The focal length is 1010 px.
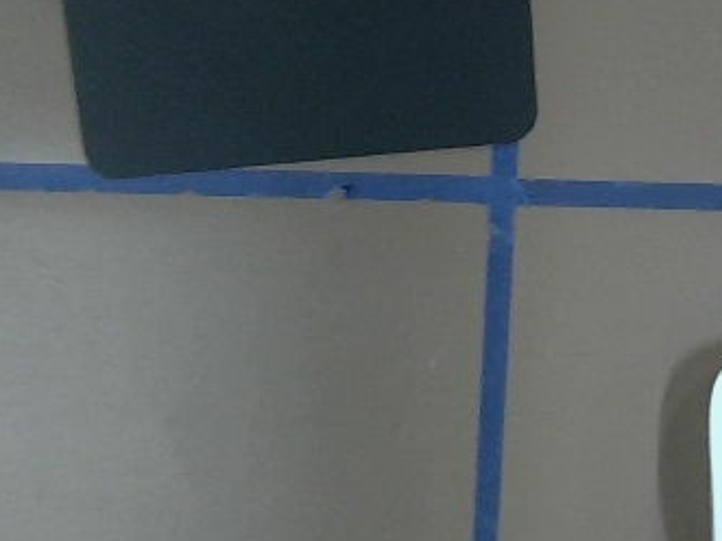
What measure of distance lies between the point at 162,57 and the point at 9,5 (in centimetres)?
5.6

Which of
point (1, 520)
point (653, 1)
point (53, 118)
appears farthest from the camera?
point (1, 520)

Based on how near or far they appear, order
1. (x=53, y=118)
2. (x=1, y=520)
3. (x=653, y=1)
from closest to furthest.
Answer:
(x=653, y=1)
(x=53, y=118)
(x=1, y=520)

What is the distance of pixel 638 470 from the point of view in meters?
0.383

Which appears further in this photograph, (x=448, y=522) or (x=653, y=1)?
(x=448, y=522)

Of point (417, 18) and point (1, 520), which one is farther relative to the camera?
point (1, 520)

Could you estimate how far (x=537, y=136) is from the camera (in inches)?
14.31

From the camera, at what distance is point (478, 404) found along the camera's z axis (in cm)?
38.4

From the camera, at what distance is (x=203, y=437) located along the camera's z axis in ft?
1.298

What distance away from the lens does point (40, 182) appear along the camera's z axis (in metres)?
0.382

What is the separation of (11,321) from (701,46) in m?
0.274

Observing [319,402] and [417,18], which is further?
[319,402]

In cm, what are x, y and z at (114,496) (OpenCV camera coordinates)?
(-9.6, 8.8, 40.3)

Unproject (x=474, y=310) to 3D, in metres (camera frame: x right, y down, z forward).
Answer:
(0.043, 0.015, 0.377)

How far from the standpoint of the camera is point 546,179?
36.6 cm

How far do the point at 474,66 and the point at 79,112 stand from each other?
0.469ft

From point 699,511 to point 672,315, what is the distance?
81 millimetres

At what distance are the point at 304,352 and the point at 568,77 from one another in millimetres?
141

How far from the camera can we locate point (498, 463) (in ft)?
1.270

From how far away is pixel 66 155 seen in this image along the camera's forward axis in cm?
38.0

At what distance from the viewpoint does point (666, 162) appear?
0.361m

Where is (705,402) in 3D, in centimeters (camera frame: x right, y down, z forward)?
(13.2, 5.1, 37.6)

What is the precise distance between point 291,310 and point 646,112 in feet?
0.493
